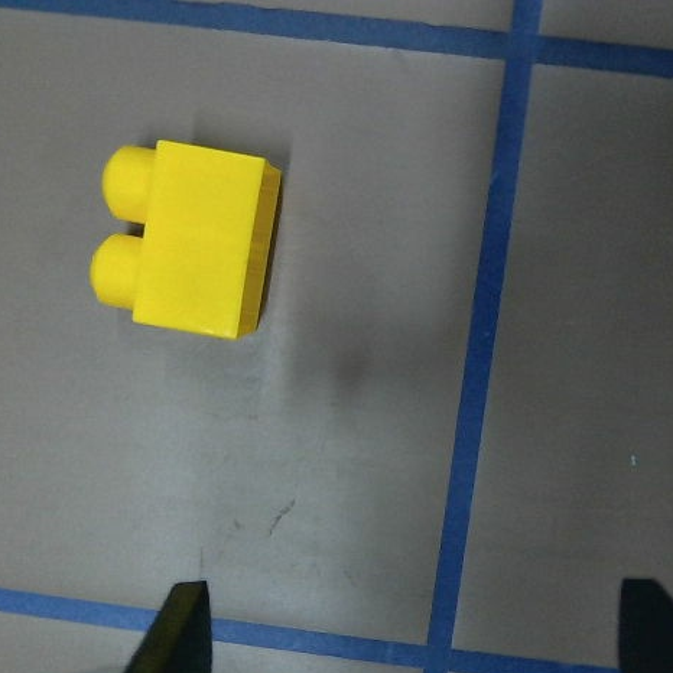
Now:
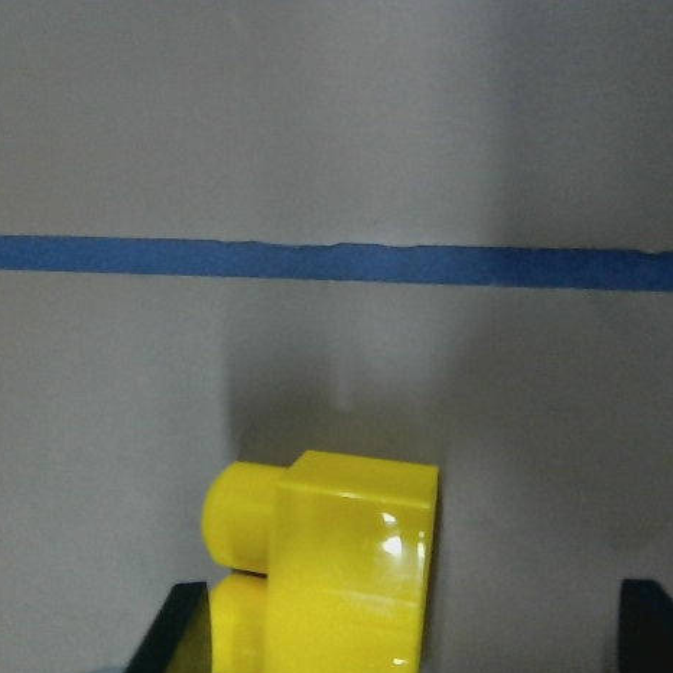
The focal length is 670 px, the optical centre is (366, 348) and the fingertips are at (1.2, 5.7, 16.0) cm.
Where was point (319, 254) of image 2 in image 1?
[207, 10]
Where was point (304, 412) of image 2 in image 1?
[186, 120]
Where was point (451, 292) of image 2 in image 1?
[299, 43]
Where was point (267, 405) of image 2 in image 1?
[158, 116]
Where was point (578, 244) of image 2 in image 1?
[388, 16]
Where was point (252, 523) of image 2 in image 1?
[136, 187]
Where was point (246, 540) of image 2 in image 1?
[131, 197]
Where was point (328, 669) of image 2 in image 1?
[182, 282]
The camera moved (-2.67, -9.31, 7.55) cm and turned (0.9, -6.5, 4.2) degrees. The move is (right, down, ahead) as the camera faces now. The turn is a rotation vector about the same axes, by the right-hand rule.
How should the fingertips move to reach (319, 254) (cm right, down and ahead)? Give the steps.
Match in image 1: (207, 10)
Lens distortion: small
Without the rotation = (207, 10) rotated by (-0.9, 6.5, -4.2) degrees = (263, 40)
Shift in y = 40 - 254 = -214 px
Pixels from centre = 40 - 348 = -308 px
Depth = (focal length · move down - pixels from centre · move ahead) / shift = (670 · (-9.31) - (-308) · 7.55) / (-214) = (-6237.7 - (-2325.4)) / (-214) = -3912.3 / (-214) = 18.3 cm
Right of the camera = (x - centre x) · depth / focal length = (319 - 366) · 18.3 / 670 = -1.3 cm
Down from the camera = (y - centre y) · depth / focal length = (254 - 348) · 18.3 / 670 = -2.6 cm
From the fingertips = (right, down, depth) - fingertips = (-1.3, -2.6, 18.3) - (1.2, 5.7, 16.0) = (-2.5, -8.3, 2.3) cm
Would closing now pinch that exact spot? no
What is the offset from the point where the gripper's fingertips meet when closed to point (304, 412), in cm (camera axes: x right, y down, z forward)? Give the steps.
Match in image 1: (186, 120)
Lens distortion: small
Without the rotation = (186, 120) rotated by (-0.9, 6.5, -4.2) degrees = (251, 148)
Shift in y = 148 - 412 = -264 px
Pixels from centre = 148 - 348 = -200 px
Depth = (focal length · move down - pixels from centre · move ahead) / shift = (670 · (-9.31) - (-200) · 7.55) / (-264) = (-6237.7 - (-1510)) / (-264) = -4727.7 / (-264) = 17.9 cm
Right of the camera = (x - centre x) · depth / focal length = (304 - 366) · 17.9 / 670 = -1.7 cm
Down from the camera = (y - centre y) · depth / focal length = (412 - 348) · 17.9 / 670 = 1.7 cm
From the fingertips = (right, down, depth) - fingertips = (-1.7, 1.7, 17.9) - (1.2, 5.7, 16.0) = (-2.9, -4.0, 1.9) cm
Would closing now pinch that exact spot? no
